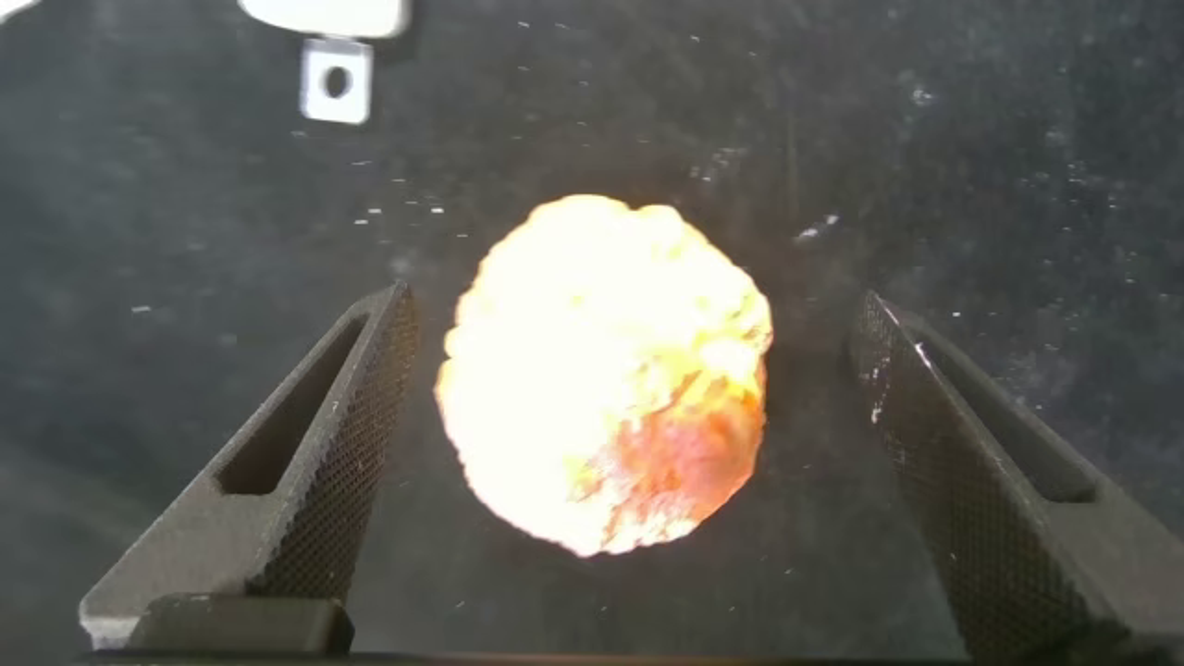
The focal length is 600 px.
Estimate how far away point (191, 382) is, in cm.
18.2
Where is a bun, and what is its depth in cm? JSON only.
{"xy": [607, 370], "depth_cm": 11.1}
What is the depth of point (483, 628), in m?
0.195
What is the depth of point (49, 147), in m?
0.165
